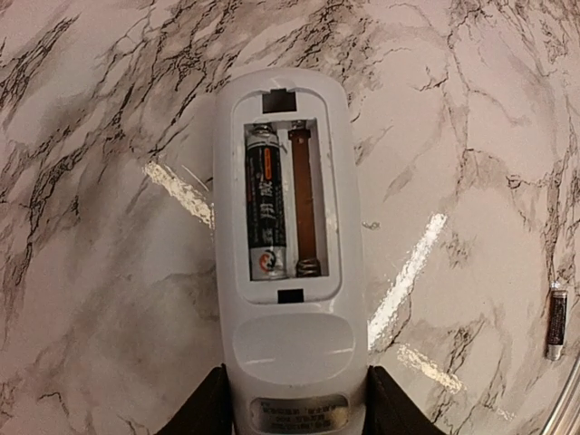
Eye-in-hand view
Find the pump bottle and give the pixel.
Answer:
I can't tell, because I don't see any pump bottle.
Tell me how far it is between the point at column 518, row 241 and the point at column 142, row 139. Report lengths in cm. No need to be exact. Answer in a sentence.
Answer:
They're about 19 cm apart.
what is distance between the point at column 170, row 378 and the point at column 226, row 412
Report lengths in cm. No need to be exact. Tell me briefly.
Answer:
Somewhere around 3 cm.
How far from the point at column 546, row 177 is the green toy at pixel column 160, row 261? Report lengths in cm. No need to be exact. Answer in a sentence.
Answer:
I don't see the green toy anywhere in the frame.
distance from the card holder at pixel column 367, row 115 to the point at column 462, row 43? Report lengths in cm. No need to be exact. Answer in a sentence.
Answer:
I don't see the card holder anywhere in the frame.
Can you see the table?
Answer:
Yep
